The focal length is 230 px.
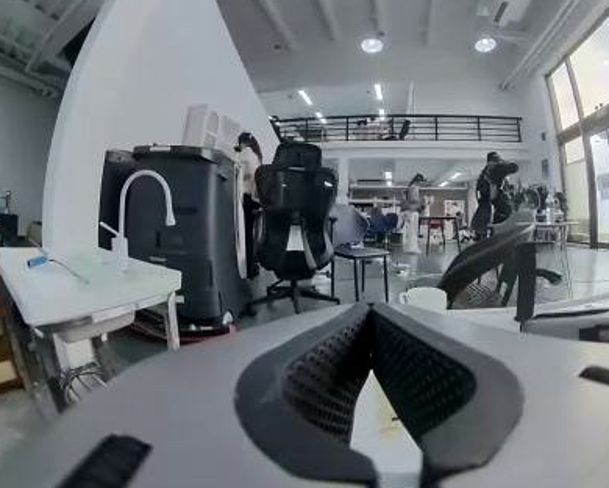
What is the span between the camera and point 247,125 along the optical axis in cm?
352.3

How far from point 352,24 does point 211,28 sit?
4.660 m

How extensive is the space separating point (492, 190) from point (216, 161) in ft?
10.629

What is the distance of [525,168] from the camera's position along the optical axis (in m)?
4.334

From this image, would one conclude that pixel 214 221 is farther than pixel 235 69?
No

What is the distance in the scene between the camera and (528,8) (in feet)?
6.405

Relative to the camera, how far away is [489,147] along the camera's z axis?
14.759 feet

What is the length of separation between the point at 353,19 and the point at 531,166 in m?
6.324

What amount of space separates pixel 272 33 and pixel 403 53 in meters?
3.914

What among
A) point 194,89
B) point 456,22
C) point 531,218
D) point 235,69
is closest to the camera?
point 531,218

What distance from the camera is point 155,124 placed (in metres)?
2.048

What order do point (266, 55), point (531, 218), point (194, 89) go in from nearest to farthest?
point (531, 218) → point (194, 89) → point (266, 55)

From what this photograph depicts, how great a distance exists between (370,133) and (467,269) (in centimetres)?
632.3

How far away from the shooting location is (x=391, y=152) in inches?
218.60

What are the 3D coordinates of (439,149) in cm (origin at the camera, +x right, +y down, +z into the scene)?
(341.8, -237.3, 504.7)

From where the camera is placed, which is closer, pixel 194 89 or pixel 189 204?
pixel 189 204

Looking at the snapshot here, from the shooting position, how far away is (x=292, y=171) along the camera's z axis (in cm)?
138.3

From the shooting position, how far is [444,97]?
489.1cm

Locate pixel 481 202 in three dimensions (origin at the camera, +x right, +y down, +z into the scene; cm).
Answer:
(246.2, -49.9, 268.1)

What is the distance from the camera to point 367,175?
6525 millimetres

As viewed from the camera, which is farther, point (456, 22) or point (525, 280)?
point (456, 22)

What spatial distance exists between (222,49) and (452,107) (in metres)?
5.814

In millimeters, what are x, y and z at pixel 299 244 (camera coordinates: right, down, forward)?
(-34, 6, 1480)
